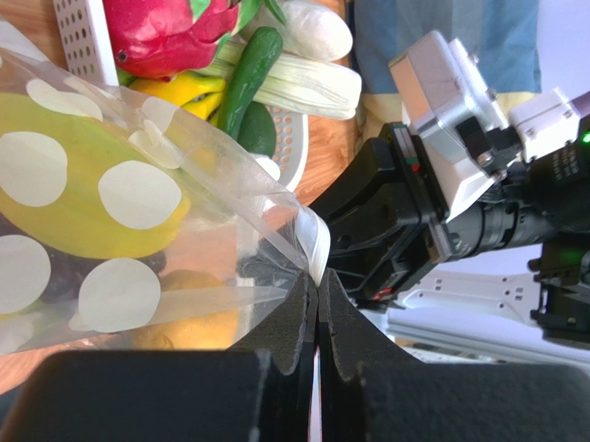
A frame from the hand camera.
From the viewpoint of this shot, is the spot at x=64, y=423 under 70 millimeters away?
yes
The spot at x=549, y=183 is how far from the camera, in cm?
It's roughly 20.0 centimeters from the lens.
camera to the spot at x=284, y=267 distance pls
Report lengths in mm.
It's 135 millimeters away.
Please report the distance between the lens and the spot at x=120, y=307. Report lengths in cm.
It's roughly 14.3 centimeters from the lens.
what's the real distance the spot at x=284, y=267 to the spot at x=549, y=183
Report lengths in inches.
Close to 6.1 inches.
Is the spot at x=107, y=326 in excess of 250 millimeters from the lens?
no
